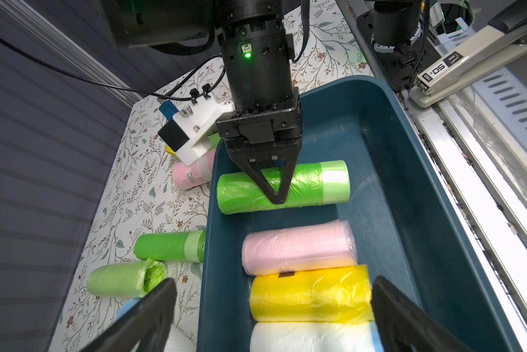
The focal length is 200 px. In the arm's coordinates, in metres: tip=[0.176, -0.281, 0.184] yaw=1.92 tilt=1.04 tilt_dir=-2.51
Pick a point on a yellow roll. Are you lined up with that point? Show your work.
Yellow roll: at (328, 295)
Going straight down, the gripper lands at: (326, 289)
Gap right in the image ≈ 0.001 m
Gap up in the image ≈ -0.004 m
Image right, in the arm's axes = (cos(yaw), sin(yaw)) = (cos(1.92), sin(1.92)) = (-0.342, 0.940)
Image up, in the arm's axes = (-sin(yaw), cos(yaw)) = (-0.940, -0.342)
Move = gap right * image right + gap up * image up = 0.001 * (-0.342, 0.940) + (-0.004) * (-0.940, -0.342) = (0.003, 0.002) m
Target = tip + move = (0.176, -0.281) + (0.003, 0.002) = (0.179, -0.279) m
Distance to move = sqrt(0.003^2 + 0.002^2) = 0.004 m
Lined up (within 0.02 m)? 0.004 < 0.02, so yes
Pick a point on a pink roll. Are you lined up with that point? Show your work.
Pink roll: at (312, 246)
Going straight down, the gripper lands at: (326, 289)
Gap right in the image ≈ -0.009 m
Gap up in the image ≈ 0.036 m
Image right, in the arm's axes = (cos(yaw), sin(yaw)) = (cos(1.92), sin(1.92)) = (-0.342, 0.940)
Image up, in the arm's axes = (-sin(yaw), cos(yaw)) = (-0.940, -0.342)
Move = gap right * image right + gap up * image up = -0.009 * (-0.342, 0.940) + 0.036 * (-0.940, -0.342) = (-0.031, -0.021) m
Target = tip + move = (0.176, -0.281) + (-0.031, -0.021) = (0.145, -0.302) m
Distance to move = sqrt((-0.031)^2 + (-0.021)^2) = 0.037 m
Lined up (within 0.02 m)? 0.037 >= 0.02, so no
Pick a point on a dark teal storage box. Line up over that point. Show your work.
Dark teal storage box: at (414, 246)
Going straight down, the gripper lands at: (326, 289)
Gap right in the image ≈ 0.088 m
Gap up in the image ≈ 0.036 m
Image right, in the arm's axes = (cos(yaw), sin(yaw)) = (cos(1.92), sin(1.92)) = (-0.342, 0.940)
Image up, in the arm's axes = (-sin(yaw), cos(yaw)) = (-0.940, -0.342)
Move = gap right * image right + gap up * image up = 0.088 * (-0.342, 0.940) + 0.036 * (-0.940, -0.342) = (-0.064, 0.070) m
Target = tip + move = (0.176, -0.281) + (-0.064, 0.070) = (0.112, -0.211) m
Distance to move = sqrt((-0.064)^2 + 0.070^2) = 0.095 m
Lined up before the move (within 0.02 m)? 0.095 >= 0.02, so no
